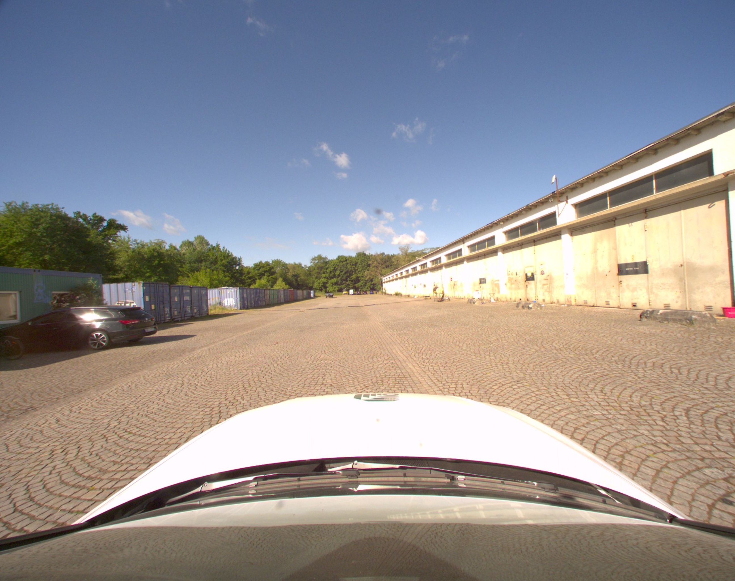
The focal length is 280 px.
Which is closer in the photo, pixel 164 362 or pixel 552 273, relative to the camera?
pixel 164 362

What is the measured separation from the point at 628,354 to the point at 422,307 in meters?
15.5

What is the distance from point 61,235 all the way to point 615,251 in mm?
48621

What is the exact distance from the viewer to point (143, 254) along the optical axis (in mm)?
45232

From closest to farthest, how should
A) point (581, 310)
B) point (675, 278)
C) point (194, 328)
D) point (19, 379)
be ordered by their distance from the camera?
point (19, 379)
point (675, 278)
point (581, 310)
point (194, 328)

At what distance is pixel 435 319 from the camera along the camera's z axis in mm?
12588

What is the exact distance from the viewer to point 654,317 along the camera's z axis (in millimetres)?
7572

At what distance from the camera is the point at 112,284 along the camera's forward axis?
1616 cm

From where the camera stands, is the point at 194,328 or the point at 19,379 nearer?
the point at 19,379

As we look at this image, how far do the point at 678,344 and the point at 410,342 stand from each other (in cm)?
548

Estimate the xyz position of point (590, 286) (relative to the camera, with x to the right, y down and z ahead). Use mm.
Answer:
(9805, -109, 12379)

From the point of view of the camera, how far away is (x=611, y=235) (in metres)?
11.3

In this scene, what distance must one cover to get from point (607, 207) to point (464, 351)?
411 inches

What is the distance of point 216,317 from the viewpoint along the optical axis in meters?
22.0

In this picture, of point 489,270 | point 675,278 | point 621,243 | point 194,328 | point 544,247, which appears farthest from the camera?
point 489,270

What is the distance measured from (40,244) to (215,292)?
61.8 feet

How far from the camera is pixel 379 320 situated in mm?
13910

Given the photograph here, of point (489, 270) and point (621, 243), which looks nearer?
point (621, 243)

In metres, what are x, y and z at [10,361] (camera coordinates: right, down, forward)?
(-10.06, 1.99, 7.64)

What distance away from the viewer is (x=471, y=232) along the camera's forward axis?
22.8m

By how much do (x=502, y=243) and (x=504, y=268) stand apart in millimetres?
1783

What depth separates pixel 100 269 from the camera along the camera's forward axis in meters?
34.0

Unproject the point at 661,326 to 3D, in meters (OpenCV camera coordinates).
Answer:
(7.45, 0.95, 7.08)
